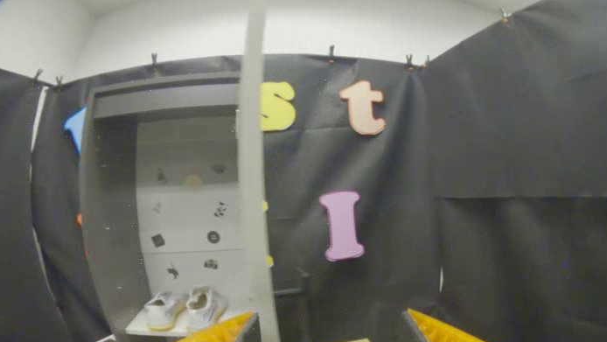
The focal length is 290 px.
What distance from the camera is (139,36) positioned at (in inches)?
44.18

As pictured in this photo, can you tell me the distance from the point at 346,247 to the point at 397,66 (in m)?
0.948

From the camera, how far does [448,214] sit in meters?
1.042

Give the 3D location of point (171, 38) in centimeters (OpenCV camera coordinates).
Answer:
(-63.4, -75.6, 113.3)

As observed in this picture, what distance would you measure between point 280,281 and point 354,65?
1063 mm

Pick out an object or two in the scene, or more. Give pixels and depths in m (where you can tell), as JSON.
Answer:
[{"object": "shoes", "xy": [203, 310], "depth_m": 0.547}, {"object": "cabinet door", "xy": [255, 194]}]

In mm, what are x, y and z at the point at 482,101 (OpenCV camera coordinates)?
(620, -315, 856)

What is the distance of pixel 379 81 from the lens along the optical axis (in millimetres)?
1170

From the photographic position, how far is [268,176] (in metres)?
1.038

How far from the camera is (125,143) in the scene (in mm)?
703

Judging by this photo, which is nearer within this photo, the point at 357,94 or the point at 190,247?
the point at 190,247

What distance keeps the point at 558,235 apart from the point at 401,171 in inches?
26.62

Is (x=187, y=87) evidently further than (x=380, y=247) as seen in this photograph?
No

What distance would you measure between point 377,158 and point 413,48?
71.2cm

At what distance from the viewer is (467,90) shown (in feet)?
3.027

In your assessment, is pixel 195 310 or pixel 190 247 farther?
pixel 190 247

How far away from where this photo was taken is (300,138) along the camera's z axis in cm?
108.0

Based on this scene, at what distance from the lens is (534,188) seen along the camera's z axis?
65.6 centimetres
